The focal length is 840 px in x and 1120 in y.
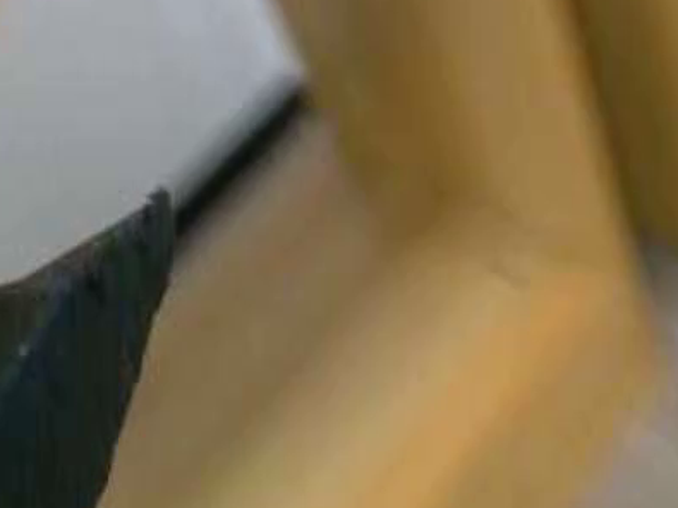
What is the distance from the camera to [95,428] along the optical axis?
0.347ft

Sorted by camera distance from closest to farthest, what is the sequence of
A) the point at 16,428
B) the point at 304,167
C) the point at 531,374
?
the point at 16,428, the point at 531,374, the point at 304,167

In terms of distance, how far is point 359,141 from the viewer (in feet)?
2.354

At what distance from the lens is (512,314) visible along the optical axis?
0.526 meters

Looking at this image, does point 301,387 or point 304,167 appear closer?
point 301,387

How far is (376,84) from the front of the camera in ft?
2.081

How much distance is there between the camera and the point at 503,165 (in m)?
0.535

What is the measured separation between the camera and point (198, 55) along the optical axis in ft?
3.282

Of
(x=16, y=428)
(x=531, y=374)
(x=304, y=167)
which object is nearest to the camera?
(x=16, y=428)

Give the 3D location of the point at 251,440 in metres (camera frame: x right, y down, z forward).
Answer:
(-0.058, 0.096, 0.588)

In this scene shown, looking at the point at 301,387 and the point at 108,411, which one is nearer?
the point at 108,411

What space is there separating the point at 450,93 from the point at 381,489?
0.196 m

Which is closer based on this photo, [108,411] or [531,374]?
[108,411]

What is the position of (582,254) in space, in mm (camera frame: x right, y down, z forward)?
(155, 0, 512)

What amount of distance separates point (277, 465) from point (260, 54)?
0.565 m

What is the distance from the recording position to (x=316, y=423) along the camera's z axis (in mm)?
563

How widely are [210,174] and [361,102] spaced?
0.389m

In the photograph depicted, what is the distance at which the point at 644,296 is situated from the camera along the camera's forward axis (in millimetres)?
597

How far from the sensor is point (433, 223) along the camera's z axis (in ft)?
2.056

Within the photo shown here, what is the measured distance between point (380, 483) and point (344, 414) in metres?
0.061

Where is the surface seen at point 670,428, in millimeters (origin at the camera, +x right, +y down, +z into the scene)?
(217, 86, 523)

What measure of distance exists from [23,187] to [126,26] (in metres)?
0.170

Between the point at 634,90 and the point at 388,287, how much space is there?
0.666 ft
